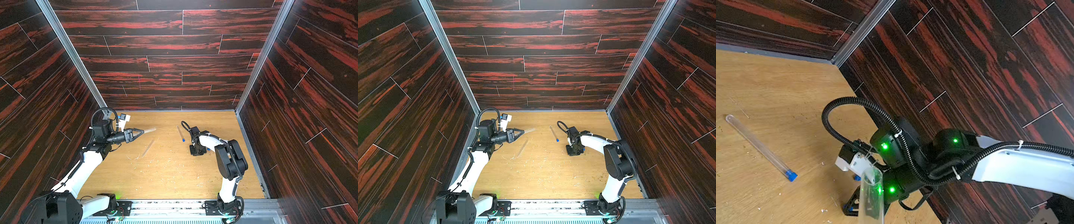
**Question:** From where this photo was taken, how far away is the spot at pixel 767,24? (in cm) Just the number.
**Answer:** 52.6

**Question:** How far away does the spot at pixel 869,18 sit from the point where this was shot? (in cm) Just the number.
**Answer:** 81.8

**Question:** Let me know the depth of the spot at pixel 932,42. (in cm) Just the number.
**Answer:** 78.9

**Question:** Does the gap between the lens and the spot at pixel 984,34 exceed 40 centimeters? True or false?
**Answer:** true

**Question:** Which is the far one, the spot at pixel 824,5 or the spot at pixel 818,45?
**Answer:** spot at pixel 818,45

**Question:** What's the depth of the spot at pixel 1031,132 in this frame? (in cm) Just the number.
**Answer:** 72.4

